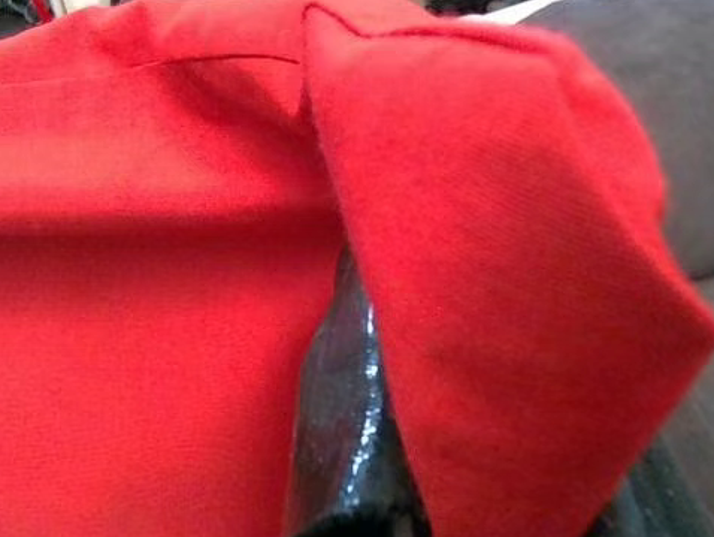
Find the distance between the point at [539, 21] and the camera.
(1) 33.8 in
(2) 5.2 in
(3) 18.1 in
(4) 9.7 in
(3) 18.1 in
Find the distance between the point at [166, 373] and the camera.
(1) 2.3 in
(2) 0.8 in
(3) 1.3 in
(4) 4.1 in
(4) 4.1 in
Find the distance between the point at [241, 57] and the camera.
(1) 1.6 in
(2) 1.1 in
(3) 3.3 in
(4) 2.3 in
(3) 3.3 in
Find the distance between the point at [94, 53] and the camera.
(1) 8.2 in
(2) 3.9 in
(2) 3.9 in
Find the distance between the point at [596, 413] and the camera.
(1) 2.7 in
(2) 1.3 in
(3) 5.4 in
(1) 2.7 in
